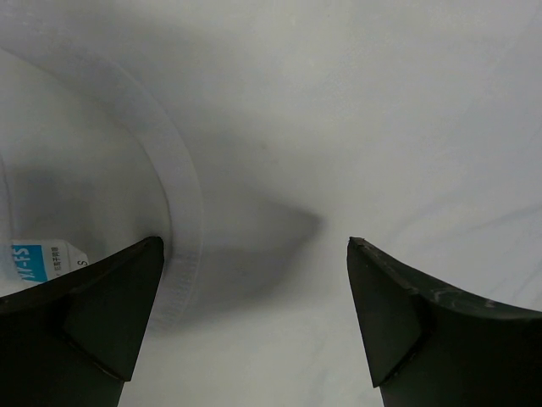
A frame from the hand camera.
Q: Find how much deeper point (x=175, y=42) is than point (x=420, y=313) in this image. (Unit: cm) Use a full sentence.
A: Point (x=175, y=42) sits deeper in the scene than point (x=420, y=313), by 3.8 cm.
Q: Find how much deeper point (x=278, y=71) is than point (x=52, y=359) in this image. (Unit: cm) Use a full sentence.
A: Point (x=278, y=71) sits deeper in the scene than point (x=52, y=359), by 5.6 cm.
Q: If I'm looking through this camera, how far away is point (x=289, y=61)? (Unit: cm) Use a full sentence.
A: The camera sees point (x=289, y=61) at a depth of 13.0 cm.
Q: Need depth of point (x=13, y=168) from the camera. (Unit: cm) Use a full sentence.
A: In this image, the depth of point (x=13, y=168) is roughly 11.9 cm.
